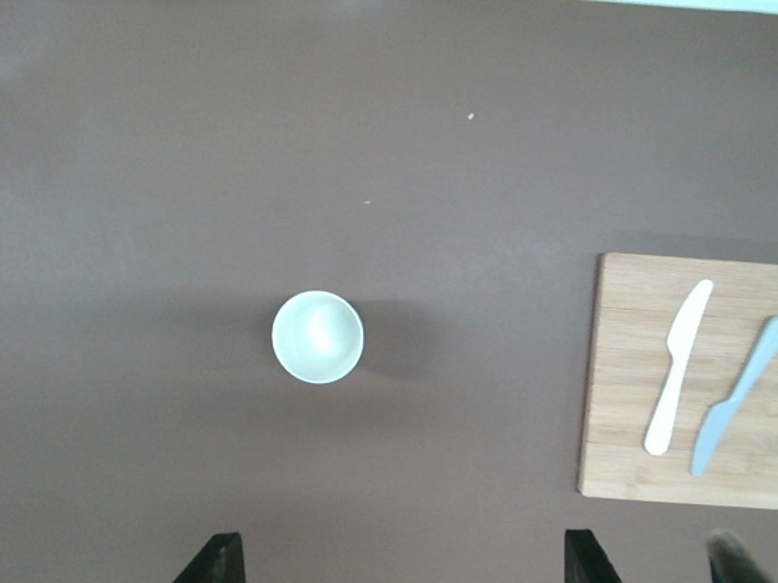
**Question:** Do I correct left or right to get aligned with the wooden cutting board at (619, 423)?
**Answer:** Pretty sure it's right.

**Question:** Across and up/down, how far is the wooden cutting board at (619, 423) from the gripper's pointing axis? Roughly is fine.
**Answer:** The gripper should go 19 cm to the right and 6 cm down.

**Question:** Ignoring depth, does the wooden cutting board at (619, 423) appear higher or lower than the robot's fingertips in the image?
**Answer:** The wooden cutting board at (619, 423) is higher in the image.

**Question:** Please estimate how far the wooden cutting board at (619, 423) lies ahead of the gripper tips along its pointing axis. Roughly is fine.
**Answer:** Around 35 cm to go.

